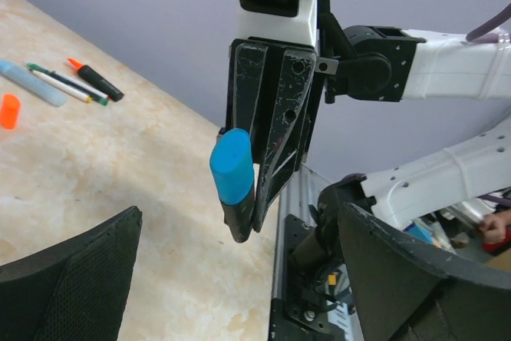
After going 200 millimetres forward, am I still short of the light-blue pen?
yes
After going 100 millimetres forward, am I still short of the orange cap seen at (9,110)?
yes
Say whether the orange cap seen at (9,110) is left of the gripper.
yes
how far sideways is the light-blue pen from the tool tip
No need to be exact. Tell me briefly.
Estimate: 299 millimetres left.
